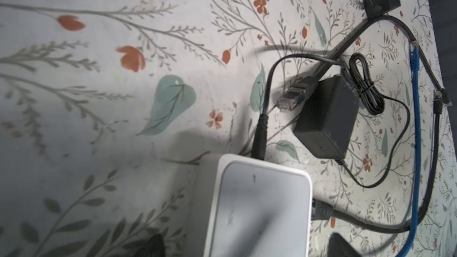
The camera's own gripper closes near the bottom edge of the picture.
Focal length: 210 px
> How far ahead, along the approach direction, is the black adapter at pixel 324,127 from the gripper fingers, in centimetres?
Approximately 6.2 cm.
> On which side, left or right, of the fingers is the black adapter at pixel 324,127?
Right.
